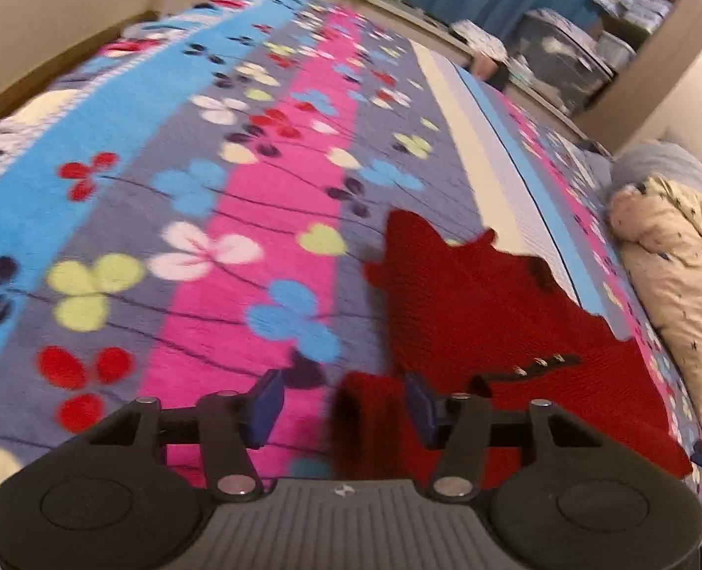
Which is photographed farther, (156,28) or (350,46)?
(350,46)

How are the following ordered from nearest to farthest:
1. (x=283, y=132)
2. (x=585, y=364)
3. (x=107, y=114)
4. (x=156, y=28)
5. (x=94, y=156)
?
(x=94, y=156), (x=107, y=114), (x=585, y=364), (x=283, y=132), (x=156, y=28)

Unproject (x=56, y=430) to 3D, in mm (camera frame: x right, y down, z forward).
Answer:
(-160, 79, 140)

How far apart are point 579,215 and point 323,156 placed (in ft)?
2.574

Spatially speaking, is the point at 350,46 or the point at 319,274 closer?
the point at 319,274

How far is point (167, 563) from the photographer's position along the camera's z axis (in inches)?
1.44

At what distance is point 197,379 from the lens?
0.665 feet

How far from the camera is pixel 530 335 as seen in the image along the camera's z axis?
32.4 centimetres

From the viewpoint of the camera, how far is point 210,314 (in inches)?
9.16

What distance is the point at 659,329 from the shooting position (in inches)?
27.12

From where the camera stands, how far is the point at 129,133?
29.2cm

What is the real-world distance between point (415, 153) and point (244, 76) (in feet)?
0.929

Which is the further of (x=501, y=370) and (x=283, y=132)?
(x=283, y=132)

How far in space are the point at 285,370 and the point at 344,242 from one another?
14.6 cm

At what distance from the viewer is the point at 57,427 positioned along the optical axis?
0.141 meters

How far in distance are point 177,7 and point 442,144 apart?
5.775ft

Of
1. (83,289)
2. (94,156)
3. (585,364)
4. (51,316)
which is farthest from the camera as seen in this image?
(585,364)

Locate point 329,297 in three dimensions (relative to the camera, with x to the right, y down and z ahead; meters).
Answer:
(-0.017, 0.009, 0.289)

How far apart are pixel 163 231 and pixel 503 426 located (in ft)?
0.847

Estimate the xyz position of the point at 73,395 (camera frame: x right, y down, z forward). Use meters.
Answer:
(-0.156, 0.062, 0.157)

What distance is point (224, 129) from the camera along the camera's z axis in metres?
0.363

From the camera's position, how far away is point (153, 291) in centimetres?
22.1

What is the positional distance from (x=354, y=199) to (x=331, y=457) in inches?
10.41
